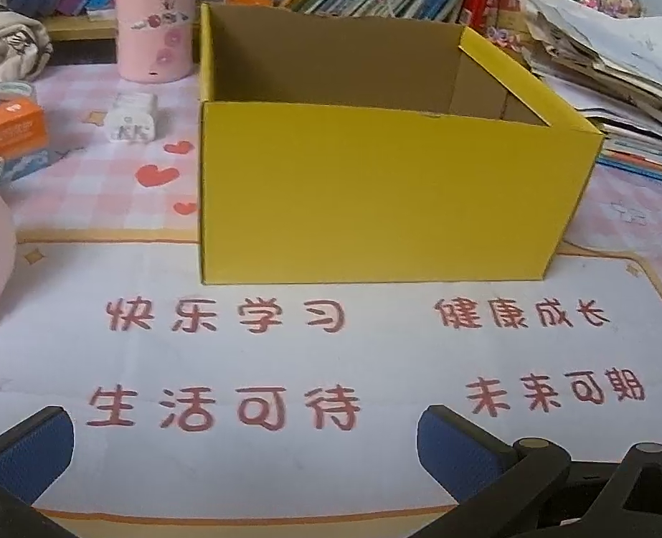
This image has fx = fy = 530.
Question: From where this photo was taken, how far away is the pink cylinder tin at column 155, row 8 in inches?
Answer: 19.3 in

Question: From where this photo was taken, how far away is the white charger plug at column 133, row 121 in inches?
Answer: 16.9 in

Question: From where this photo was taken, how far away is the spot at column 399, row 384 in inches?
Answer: 11.3 in

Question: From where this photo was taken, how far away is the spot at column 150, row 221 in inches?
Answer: 14.1 in

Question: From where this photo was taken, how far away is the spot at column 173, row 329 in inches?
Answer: 11.4 in

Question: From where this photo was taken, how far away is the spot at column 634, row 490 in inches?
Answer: 3.0 in

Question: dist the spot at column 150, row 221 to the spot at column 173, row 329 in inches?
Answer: 4.1 in

